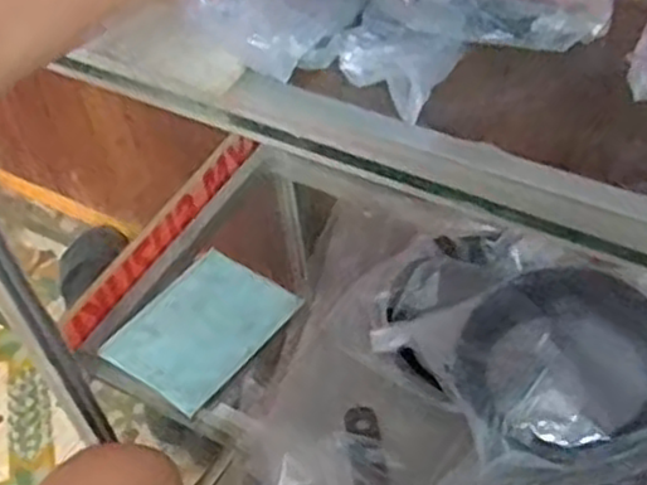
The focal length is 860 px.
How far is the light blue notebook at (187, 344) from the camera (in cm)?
78.8
